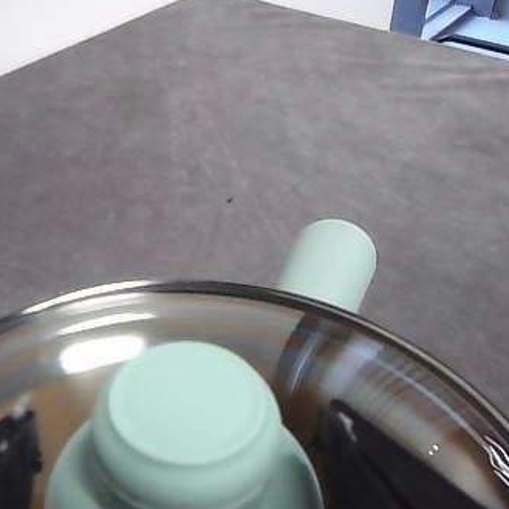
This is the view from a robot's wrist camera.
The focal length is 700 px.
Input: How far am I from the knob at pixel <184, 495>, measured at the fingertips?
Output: Around 3.2 cm to the knob at pixel <184, 495>.
